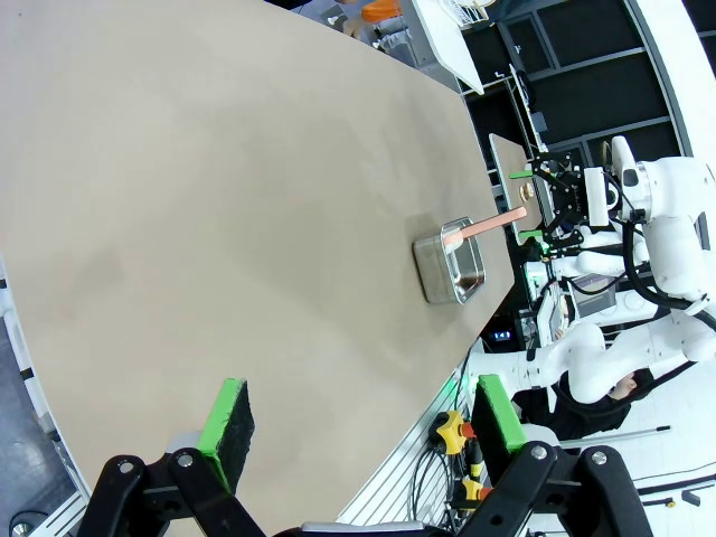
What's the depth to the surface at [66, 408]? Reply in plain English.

The distance from the camera to the surface at [66, 408] is 19.6 centimeters.

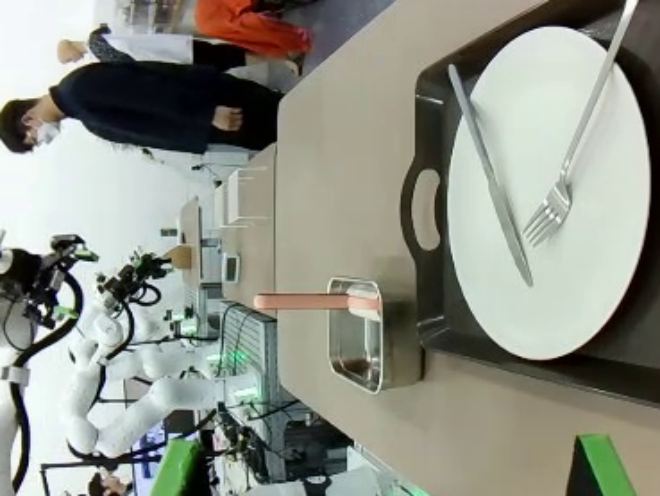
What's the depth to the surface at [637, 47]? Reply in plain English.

The distance from the camera to the surface at [637, 47] is 40.1 centimeters.

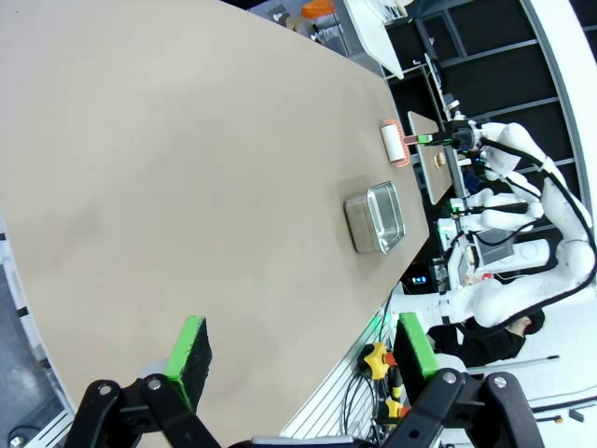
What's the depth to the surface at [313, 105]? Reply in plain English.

The distance from the camera to the surface at [313, 105] is 61.1 centimeters.

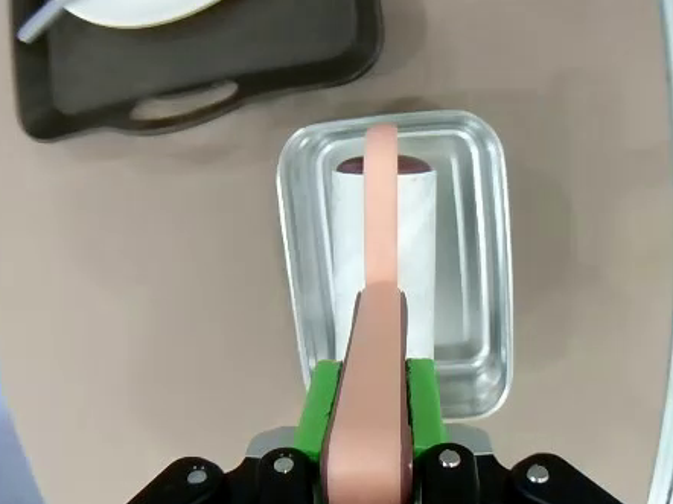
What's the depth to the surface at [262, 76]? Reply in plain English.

The distance from the camera to the surface at [262, 76] is 34.9 centimeters.

